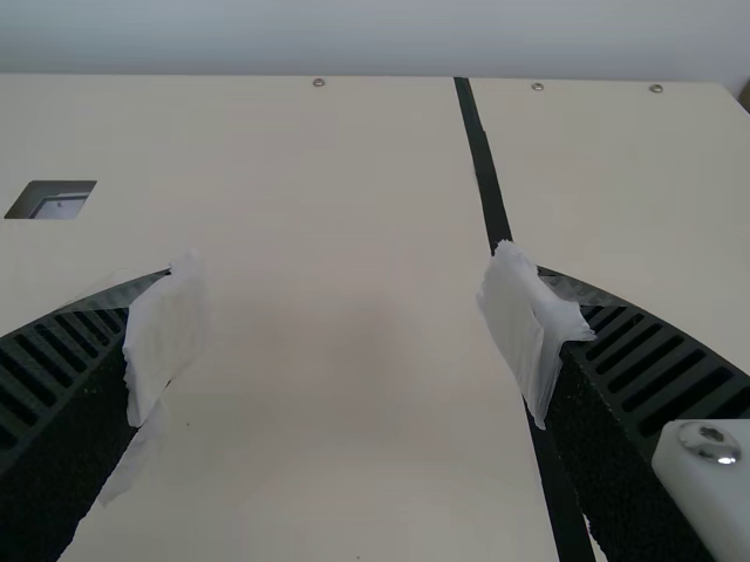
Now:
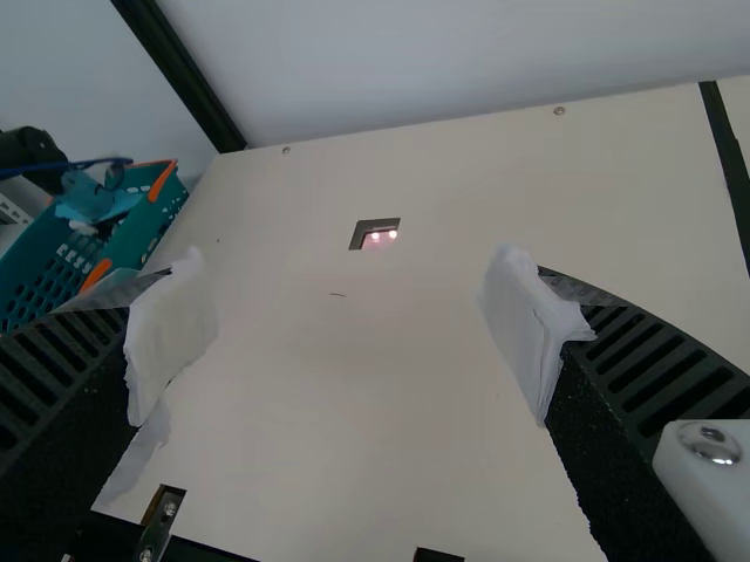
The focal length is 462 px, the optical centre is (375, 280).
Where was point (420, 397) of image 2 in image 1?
hidden
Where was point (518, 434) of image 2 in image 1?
[212, 484]
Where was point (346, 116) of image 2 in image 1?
[54, 55]
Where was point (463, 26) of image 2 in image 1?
out of view
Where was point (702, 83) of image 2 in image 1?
[457, 79]
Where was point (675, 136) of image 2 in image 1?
[432, 124]
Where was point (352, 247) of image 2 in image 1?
[14, 215]
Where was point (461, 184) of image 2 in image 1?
[192, 149]
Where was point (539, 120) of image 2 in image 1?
[297, 91]
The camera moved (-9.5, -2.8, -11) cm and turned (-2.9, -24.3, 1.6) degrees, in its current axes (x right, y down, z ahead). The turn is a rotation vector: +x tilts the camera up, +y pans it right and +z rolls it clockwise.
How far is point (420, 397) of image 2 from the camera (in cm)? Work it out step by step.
Same point in image 1: hidden, so can't triangulate
Depth by eye ~ 44.3 cm
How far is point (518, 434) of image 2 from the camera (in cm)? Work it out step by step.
Same point in image 1: (212, 484)
Lens distortion: small
Corrected for the turn = (212, 484) rotated by (2.9, 24.3, -1.6) degrees = (420, 448)
Parallax in x = 420 - 518 = -98 px
Pixels from centre = 420 - 375 = 45 px
Depth = (focal length * move right - pixels from centre * move ahead) / parallax = (462 * (-9.5) - 45 * (-11)) / (-98) = (-4389 - (-495)) / (-98) = -3894 / (-98) = 39.7 cm
